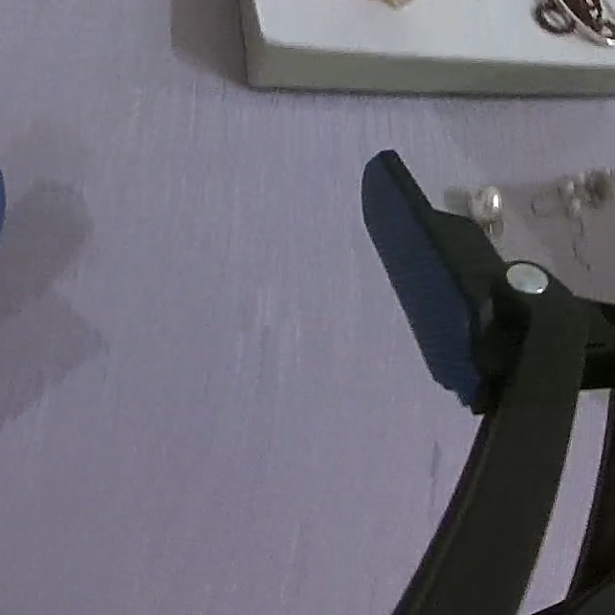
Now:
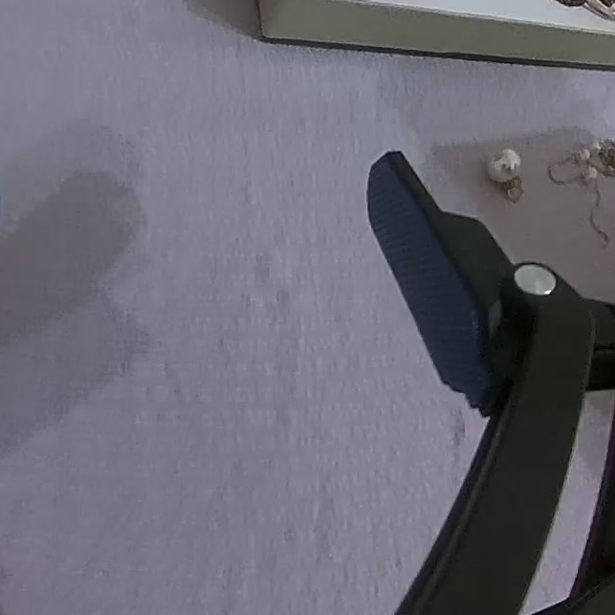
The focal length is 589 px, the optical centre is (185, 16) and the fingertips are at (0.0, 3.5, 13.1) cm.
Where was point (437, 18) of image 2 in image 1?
[422, 60]
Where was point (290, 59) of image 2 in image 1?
[275, 107]
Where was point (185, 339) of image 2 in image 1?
[170, 368]
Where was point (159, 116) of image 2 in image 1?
[144, 162]
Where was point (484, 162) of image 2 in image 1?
[466, 200]
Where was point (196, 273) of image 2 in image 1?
[181, 308]
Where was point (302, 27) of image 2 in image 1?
[288, 74]
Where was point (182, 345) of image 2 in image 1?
[167, 373]
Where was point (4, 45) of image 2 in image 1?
out of view
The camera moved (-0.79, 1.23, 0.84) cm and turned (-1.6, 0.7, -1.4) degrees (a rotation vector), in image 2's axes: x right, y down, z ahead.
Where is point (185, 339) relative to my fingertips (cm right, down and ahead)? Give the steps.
In image 1: (170, 368)
Lens distortion: too large to triangulate
Depth ≈ 13.8 cm
Right of the camera ≈ 0.0 cm
Down from the camera ≈ 8.5 cm
From the fingertips = (right, down, depth) - fingertips = (0.0, 8.5, 13.8) - (0.0, 3.5, 13.1) = (0.0, 5.0, 0.7) cm
Is that point where the fingertips would close? no
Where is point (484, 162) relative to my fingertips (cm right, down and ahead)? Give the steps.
In image 1: (466, 200)
Lens distortion: too large to triangulate
Depth ≈ 19.2 cm
Right of the camera ≈ 11.0 cm
Down from the camera ≈ 5.4 cm
From the fingertips = (right, down, depth) - fingertips = (11.0, 5.4, 19.2) - (0.0, 3.5, 13.1) = (11.0, 1.9, 6.1) cm
Is that point where the fingertips would close? no
